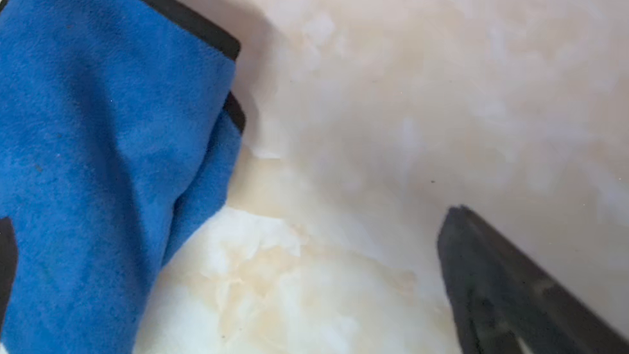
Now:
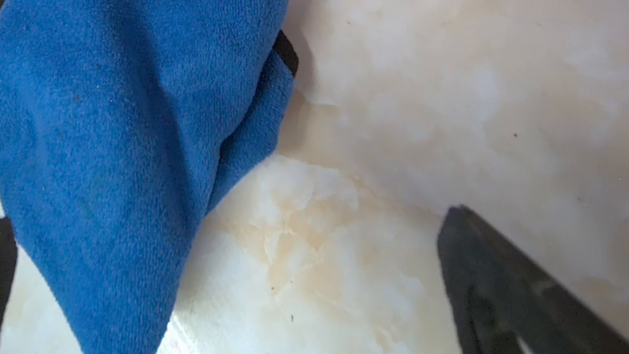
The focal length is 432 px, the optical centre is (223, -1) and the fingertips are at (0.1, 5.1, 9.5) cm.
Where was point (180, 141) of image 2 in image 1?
[136, 201]
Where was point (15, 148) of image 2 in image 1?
out of view
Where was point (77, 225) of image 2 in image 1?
[36, 290]
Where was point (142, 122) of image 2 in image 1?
[100, 187]
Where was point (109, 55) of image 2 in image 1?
[69, 124]
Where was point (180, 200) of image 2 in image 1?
[135, 259]
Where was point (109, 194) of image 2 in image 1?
[68, 258]
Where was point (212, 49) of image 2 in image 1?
[166, 114]
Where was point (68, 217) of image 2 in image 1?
[27, 282]
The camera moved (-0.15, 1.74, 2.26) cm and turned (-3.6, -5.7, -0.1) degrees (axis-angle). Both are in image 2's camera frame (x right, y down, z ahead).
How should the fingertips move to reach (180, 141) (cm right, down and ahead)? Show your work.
Match in image 1: (136, 201)
Lens distortion: small, but non-square pixels can throw off triangulation
Estimated depth ~ 17.8 cm
Right of the camera ~ -1.8 cm
Down from the camera ~ 5.5 cm
From the fingertips = (right, down, depth) - fingertips = (-1.8, 5.5, 17.8) - (0.1, 5.1, 9.5) = (-1.9, 0.4, 8.3) cm
Between the fingers? no
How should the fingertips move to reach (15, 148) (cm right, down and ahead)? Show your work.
Match in image 1: out of view, so can't triangulate
Estimated depth ~ 18.2 cm
Right of the camera ~ -8.8 cm
Down from the camera ~ 5.9 cm
From the fingertips = (right, down, depth) - fingertips = (-8.8, 5.9, 18.2) - (0.1, 5.1, 9.5) = (-8.9, 0.8, 8.7) cm
Between the fingers? no
